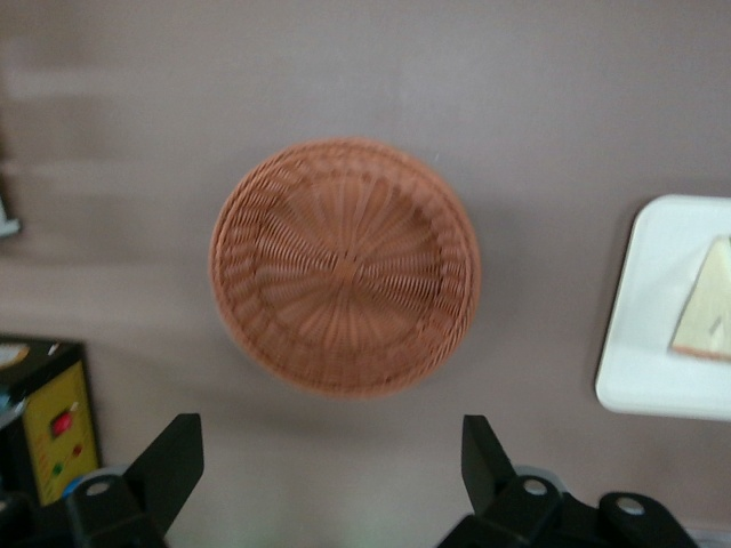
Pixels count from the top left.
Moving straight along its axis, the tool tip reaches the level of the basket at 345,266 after 364 mm.
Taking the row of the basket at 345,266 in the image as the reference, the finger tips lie below it.
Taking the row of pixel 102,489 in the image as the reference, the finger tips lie above it.
